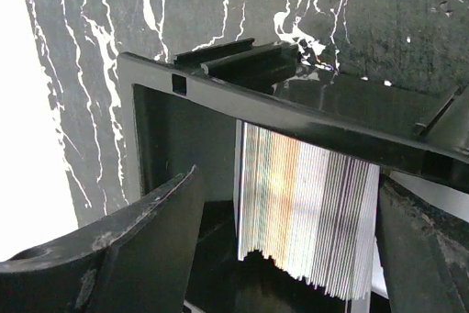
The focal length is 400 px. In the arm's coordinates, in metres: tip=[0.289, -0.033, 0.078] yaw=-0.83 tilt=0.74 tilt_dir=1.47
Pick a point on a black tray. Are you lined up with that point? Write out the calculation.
Black tray: pixel (385, 152)
Where the gripper would land if it went straight down: (291, 174)
Gap right in the picture ≈ 0.043 m
Gap up in the picture ≈ 0.026 m
Picture right, in the arm's axes = (cos(yaw), sin(yaw)) = (cos(-0.83), sin(-0.83)) = (0.675, -0.738)
Picture up, in the arm's axes = (-sin(yaw), cos(yaw)) = (0.738, 0.675)
Move = gap right × picture right + gap up × picture up = 0.043 × (0.675, -0.738) + 0.026 × (0.738, 0.675) = (0.048, -0.014) m
New position = tip + move = (0.289, -0.033) + (0.048, -0.014) = (0.337, -0.047) m
Length of the move = √(0.048² + (-0.014)²) = 0.050 m
Lined up (within 0.02 m)? 0.050 ≥ 0.02, so no
